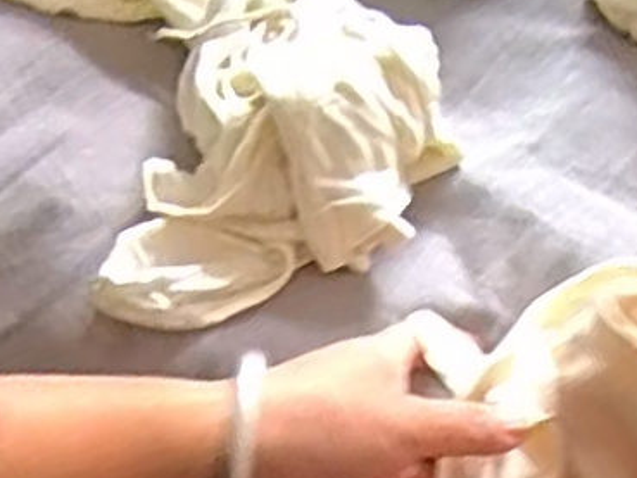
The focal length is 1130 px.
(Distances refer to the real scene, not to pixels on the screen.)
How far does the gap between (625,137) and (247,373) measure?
0.26 m

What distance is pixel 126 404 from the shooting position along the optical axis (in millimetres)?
357

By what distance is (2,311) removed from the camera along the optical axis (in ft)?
1.58

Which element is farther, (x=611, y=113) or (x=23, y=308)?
(x=611, y=113)

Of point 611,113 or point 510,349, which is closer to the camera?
point 510,349

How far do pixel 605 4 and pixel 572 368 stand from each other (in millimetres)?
271

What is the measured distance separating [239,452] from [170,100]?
0.725 feet

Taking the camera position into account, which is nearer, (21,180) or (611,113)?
(21,180)

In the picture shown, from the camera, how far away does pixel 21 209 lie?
0.49m

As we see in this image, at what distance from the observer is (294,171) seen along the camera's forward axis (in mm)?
469

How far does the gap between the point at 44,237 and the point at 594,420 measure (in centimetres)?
23.9

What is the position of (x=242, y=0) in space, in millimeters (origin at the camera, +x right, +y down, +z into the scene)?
(-34, -108, 512)

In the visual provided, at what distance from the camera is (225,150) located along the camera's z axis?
0.47m

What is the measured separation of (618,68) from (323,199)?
21.3 cm

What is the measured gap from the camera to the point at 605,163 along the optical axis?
0.54 m

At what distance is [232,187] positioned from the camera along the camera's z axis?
472 millimetres

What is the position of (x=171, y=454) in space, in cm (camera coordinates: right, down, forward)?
(-4.4, 6.6, 35.3)

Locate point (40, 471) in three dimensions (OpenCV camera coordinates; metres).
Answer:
(-0.081, 0.068, 0.341)

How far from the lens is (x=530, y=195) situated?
51.9 centimetres

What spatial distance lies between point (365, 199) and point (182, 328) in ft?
0.30

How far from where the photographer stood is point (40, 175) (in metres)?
0.50

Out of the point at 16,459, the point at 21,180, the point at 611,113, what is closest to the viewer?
the point at 16,459

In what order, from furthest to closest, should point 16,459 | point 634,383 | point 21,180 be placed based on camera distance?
point 21,180 > point 634,383 > point 16,459
